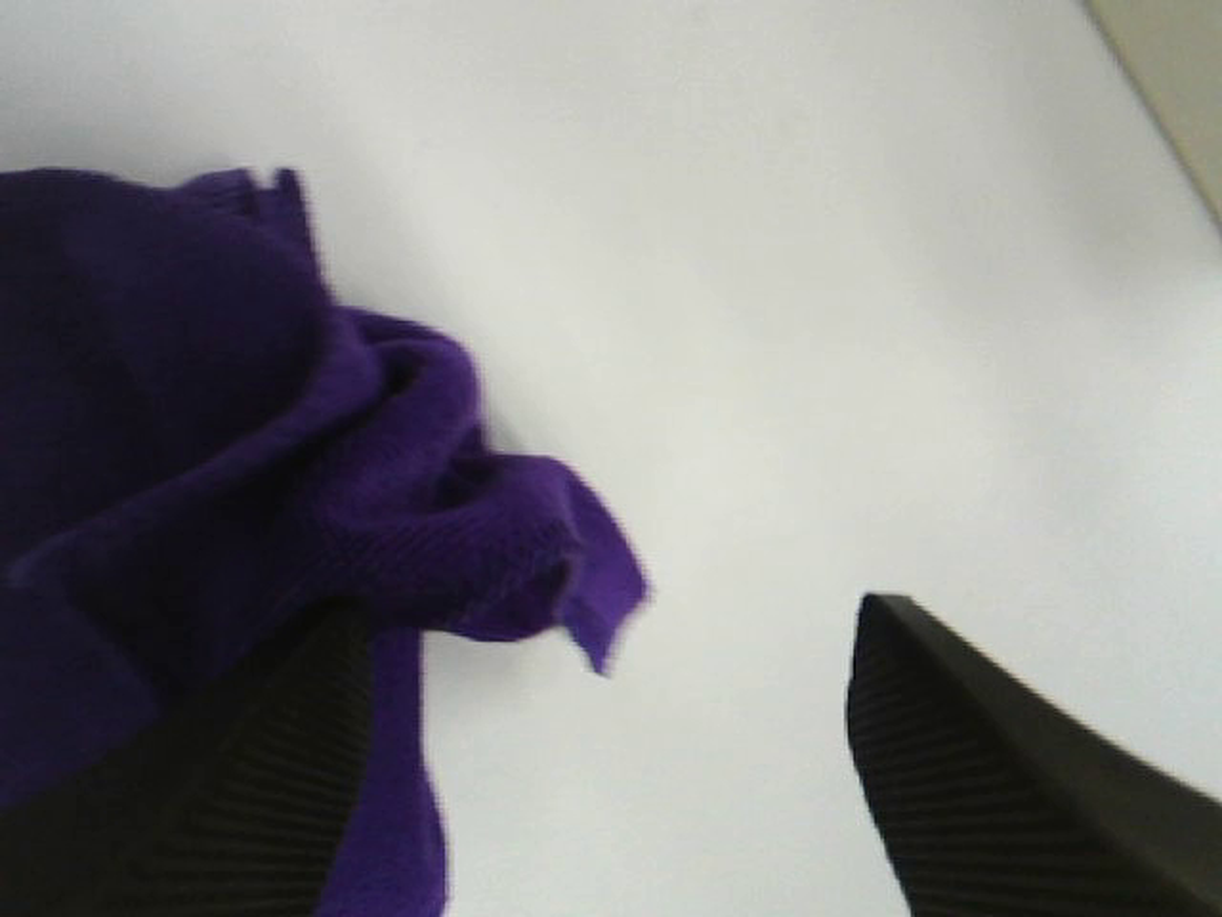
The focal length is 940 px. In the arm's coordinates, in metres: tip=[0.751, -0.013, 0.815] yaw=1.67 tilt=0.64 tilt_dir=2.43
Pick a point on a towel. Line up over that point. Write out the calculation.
Towel: pixel (210, 404)
Spot straight below the gripper: (403, 588)
Gap right in the image ~ -0.042 m
Gap up in the image ~ 0.034 m
Image right, in the arm's axes = (cos(yaw), sin(yaw)) = (cos(1.67), sin(1.67)) = (-0.099, 0.995)
Image up, in the arm's axes = (-sin(yaw), cos(yaw)) = (-0.995, -0.099)
Move = gap right * image right + gap up * image up = -0.042 * (-0.099, 0.995) + 0.034 * (-0.995, -0.099) = (-0.030, -0.045) m
Target = tip + move = (0.751, -0.013) + (-0.030, -0.045) = (0.721, -0.058) m
Length of the move = sqrt((-0.030)**2 + (-0.045)**2) = 0.054 m
Already lined up (within 0.02 m)? 0.054 >= 0.02, so no
